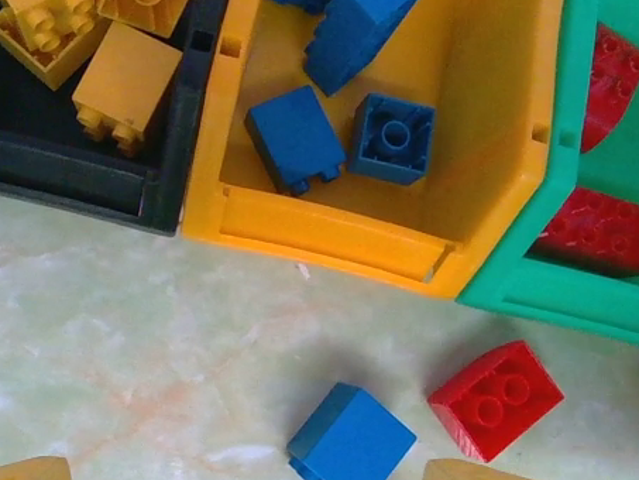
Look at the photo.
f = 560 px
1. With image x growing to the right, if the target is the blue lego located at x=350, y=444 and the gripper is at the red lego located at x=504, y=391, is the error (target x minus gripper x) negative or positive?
negative
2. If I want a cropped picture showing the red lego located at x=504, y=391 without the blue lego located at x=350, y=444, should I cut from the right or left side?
left
